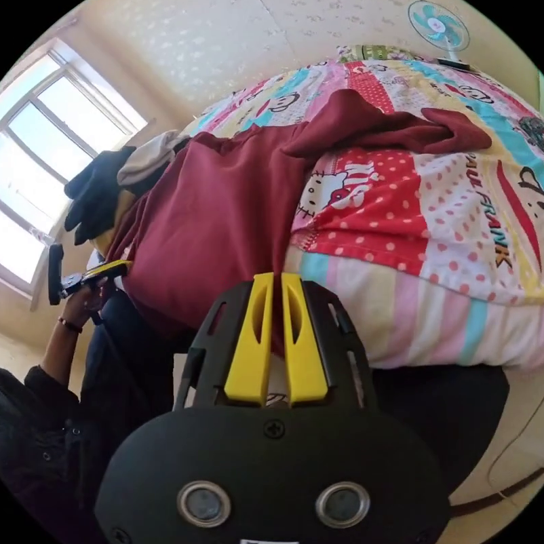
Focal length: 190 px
Query: Give me the range from the camera to pixel (370, 161).
A) 7.7 inches
B) 10.9 inches
C) 5.5 inches
D) 3.9 inches
Result: A
Query: Pixel (132, 414) nearer to the lens than pixel (340, 360)?
A) Yes
B) No
Result: B
Query: Tell me the distance between the camera and pixel (341, 136).
A) 3.1 inches
B) 8.5 inches
C) 14.0 inches
D) 5.1 inches
Result: B
Query: distance from pixel (372, 330) to pixel (370, 161)?
A) 11.3 inches
B) 5.4 inches
C) 7.8 inches
D) 3.7 inches
Result: C
Query: How far is it from pixel (433, 380) over to pixel (340, 360)?
A) 8.8 inches
B) 18.9 inches
C) 6.0 inches
D) 12.9 inches
Result: C
